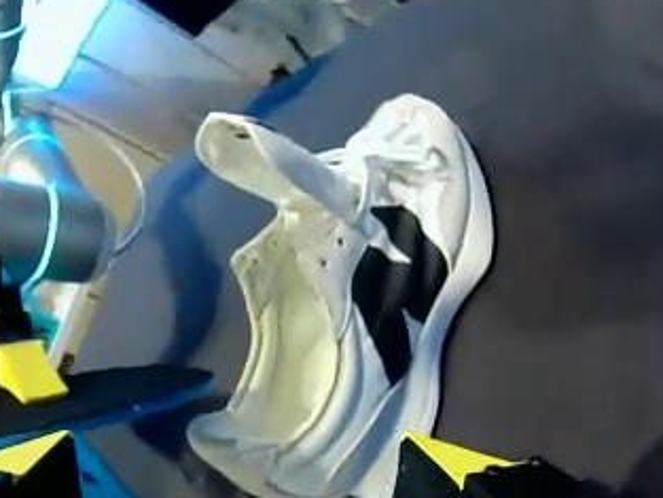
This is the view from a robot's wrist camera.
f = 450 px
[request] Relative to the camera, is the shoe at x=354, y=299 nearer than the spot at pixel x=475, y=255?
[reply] yes
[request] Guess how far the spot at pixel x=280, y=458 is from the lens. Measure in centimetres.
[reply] 19 cm
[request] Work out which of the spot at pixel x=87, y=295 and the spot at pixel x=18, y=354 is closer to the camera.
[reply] the spot at pixel x=18, y=354
